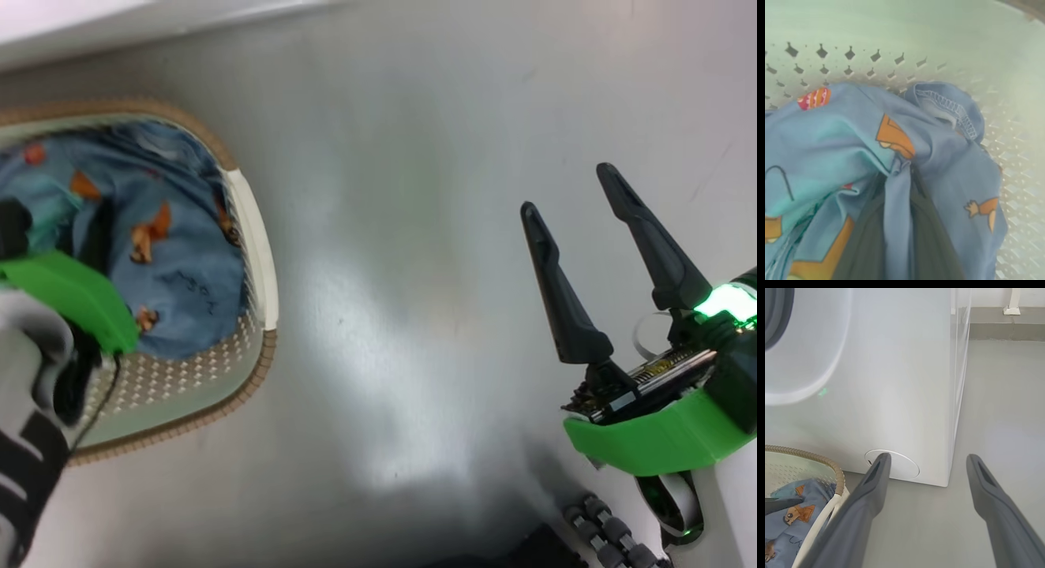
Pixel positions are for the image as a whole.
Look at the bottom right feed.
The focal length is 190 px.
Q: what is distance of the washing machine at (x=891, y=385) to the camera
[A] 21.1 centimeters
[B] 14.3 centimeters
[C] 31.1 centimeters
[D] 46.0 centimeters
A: A
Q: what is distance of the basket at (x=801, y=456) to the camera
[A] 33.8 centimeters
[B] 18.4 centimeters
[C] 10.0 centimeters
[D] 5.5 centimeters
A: A
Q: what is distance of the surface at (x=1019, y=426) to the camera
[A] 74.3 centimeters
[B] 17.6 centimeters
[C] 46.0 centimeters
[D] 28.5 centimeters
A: C
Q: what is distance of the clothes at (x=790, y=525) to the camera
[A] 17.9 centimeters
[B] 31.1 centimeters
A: B
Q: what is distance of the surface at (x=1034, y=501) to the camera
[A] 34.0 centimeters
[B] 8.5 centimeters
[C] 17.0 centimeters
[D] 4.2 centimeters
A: A
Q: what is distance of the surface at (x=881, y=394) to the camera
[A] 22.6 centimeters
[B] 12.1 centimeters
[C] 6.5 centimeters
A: A
